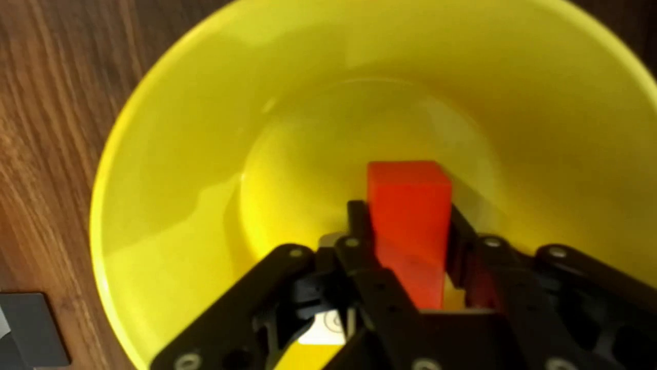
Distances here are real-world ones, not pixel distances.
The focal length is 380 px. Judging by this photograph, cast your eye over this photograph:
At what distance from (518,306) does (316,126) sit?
0.102 meters

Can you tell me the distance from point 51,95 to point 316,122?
0.116 metres

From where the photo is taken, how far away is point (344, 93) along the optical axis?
0.155m

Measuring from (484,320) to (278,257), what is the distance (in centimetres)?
6.3

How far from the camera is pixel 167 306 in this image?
150mm

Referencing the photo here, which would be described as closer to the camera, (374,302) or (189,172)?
(374,302)

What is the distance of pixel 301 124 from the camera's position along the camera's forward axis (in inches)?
6.31

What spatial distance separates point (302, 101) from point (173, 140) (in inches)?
2.09

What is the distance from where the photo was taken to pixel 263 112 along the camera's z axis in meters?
0.154

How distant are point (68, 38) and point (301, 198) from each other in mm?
117

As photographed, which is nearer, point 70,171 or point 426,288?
point 426,288

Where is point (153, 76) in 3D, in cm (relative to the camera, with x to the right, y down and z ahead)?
(-4.9, -3.0, 10.3)

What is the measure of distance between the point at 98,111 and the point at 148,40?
0.131 feet

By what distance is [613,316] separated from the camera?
111 millimetres

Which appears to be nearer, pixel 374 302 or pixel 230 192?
pixel 374 302

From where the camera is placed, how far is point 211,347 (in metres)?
0.083

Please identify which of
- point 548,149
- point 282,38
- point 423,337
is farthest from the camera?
point 548,149

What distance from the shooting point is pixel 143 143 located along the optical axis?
0.399 ft

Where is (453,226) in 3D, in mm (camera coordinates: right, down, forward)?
(47, 15, 143)

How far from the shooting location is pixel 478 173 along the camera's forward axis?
0.164 metres

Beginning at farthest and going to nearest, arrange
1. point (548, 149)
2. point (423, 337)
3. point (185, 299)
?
point (185, 299)
point (548, 149)
point (423, 337)

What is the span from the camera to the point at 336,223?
17.6cm

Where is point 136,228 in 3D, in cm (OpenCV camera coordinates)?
(-7.2, 1.5, 13.8)
